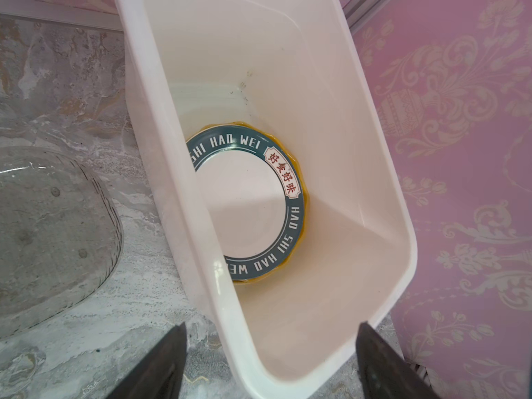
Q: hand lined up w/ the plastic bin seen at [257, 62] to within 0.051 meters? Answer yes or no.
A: No.
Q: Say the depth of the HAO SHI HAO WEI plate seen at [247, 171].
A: 0.316 meters.
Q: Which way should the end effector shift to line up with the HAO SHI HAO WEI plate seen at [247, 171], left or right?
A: Left.
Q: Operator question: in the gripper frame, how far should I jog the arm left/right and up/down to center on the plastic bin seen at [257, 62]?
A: Left by 0.021 meters, up by 0.106 meters.
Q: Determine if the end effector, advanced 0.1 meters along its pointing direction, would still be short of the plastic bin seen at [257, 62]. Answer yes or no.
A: Yes.
